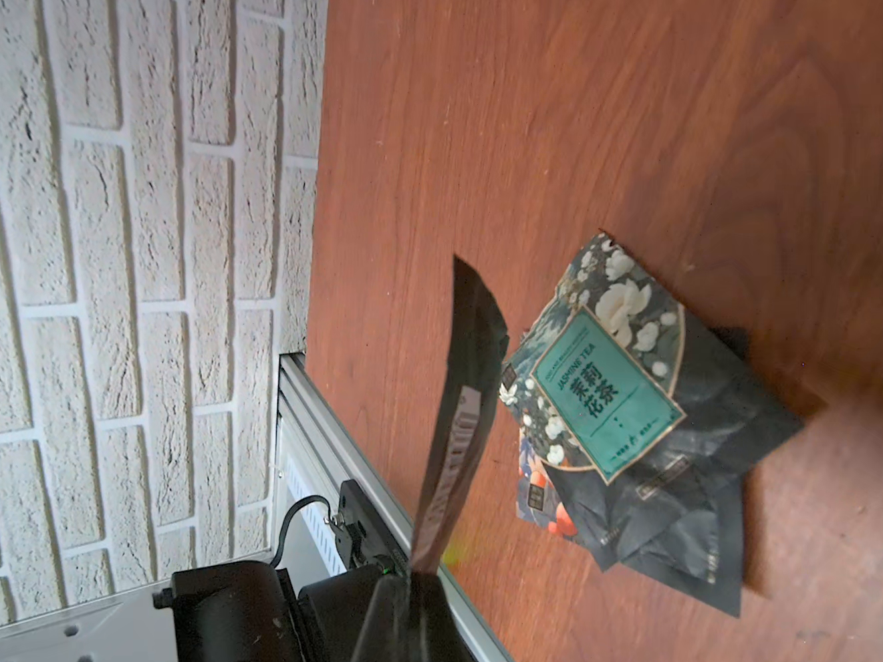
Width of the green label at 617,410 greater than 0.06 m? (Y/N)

N

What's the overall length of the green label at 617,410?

It comes to about 0.05 m.

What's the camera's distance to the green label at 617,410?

Its depth is about 0.16 m.

